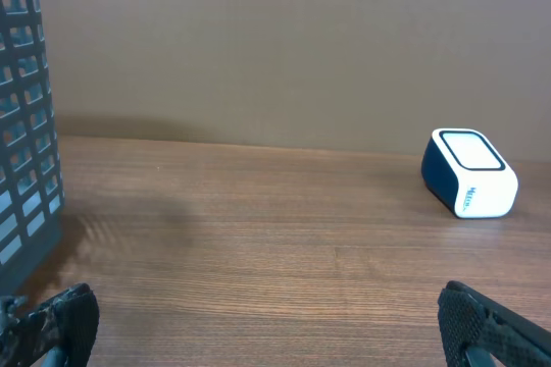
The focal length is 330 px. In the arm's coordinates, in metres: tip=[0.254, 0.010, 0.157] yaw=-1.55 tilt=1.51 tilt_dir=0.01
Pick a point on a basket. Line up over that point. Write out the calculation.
Basket: pixel (2, 179)
Spot straight below the gripper: below the picture
Error right in the picture ≈ -0.204 m
Error up in the picture ≈ 0.156 m
Picture right, in the arm's axes = (cos(yaw), sin(yaw)) = (cos(-1.55), sin(-1.55)) = (0.021, -1.000)
Picture up, in the arm's axes = (-sin(yaw), cos(yaw)) = (1.000, 0.021)
Move = error right × picture right + error up × picture up = -0.204 × (0.021, -1.000) + 0.156 × (1.000, 0.021) = (0.152, 0.207) m
Target = tip + move = (0.254, 0.010) + (0.152, 0.207) = (0.406, 0.217) m
Distance to move = √(0.152² + 0.207²) = 0.257 m
Lined up to begin with (within 0.02 m)? 0.257 ≥ 0.02, so no
